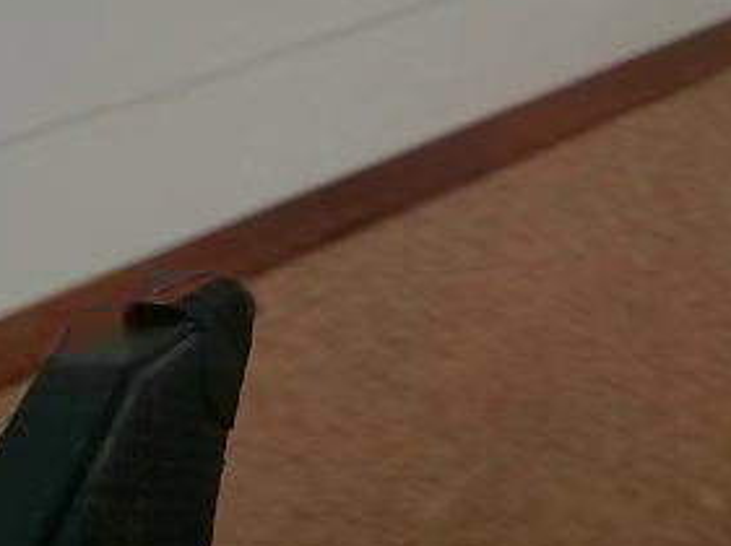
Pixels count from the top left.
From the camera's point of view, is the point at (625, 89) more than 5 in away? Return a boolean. True
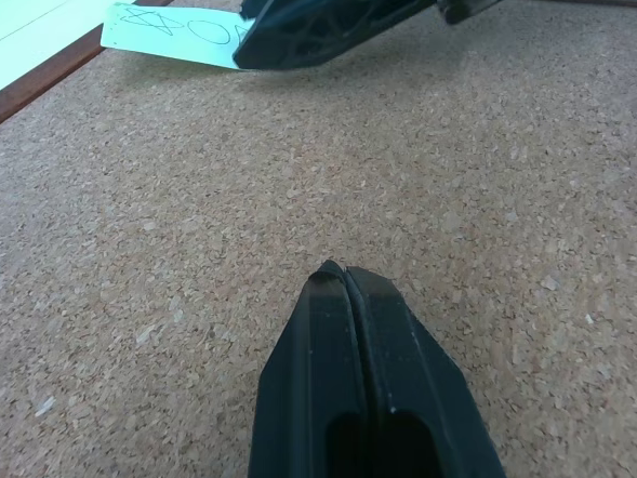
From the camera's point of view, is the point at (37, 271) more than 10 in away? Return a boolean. False
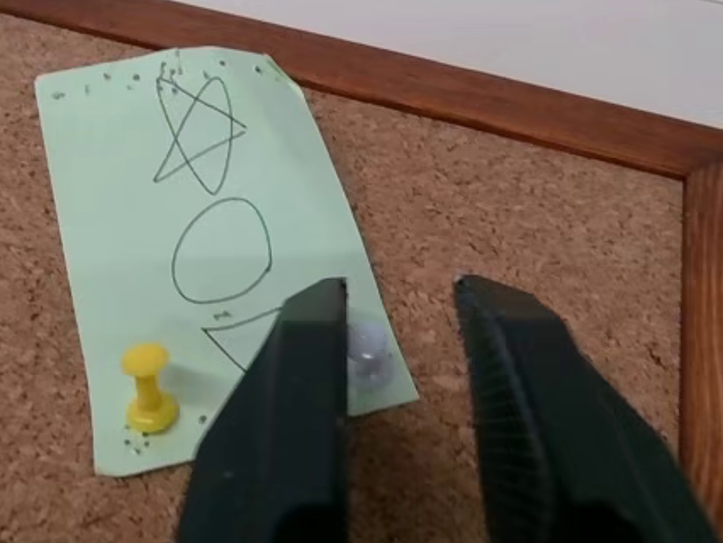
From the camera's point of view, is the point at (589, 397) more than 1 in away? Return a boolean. True
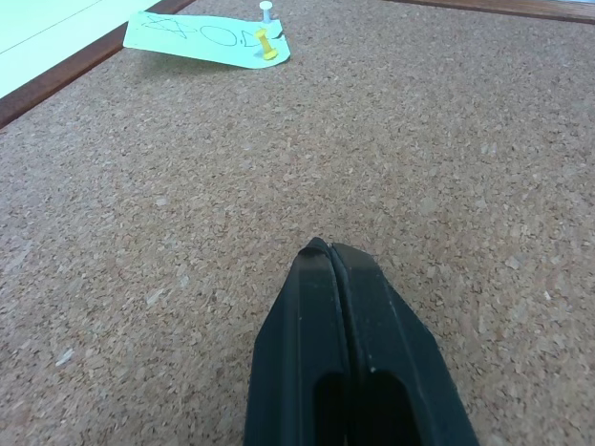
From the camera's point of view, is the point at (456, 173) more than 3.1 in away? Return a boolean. True
